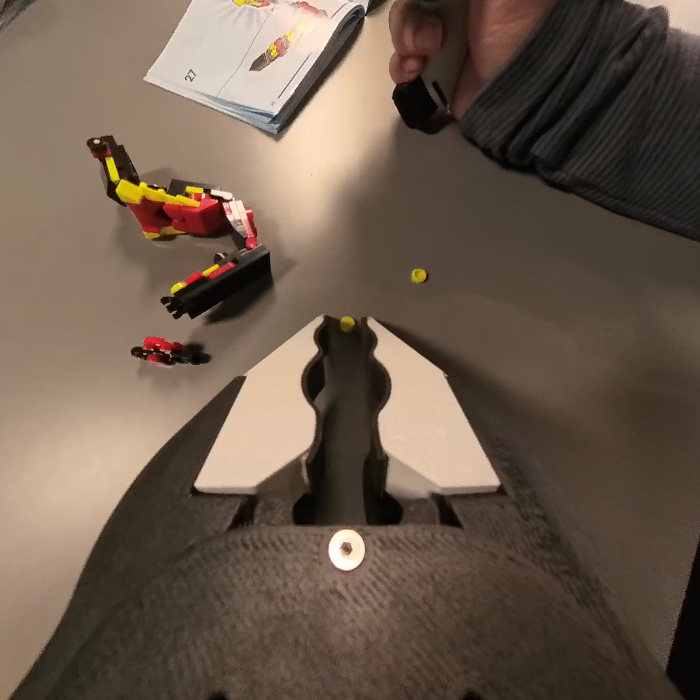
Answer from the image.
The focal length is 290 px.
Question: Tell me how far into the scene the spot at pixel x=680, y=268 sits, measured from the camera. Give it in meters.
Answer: 0.170

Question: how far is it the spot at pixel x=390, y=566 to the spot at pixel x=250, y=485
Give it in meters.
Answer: 0.033

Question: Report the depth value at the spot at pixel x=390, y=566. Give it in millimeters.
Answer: 48

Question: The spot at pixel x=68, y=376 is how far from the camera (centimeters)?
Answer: 14.3

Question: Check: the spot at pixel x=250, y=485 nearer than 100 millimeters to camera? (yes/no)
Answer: Yes

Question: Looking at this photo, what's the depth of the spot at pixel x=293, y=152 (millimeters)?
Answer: 186

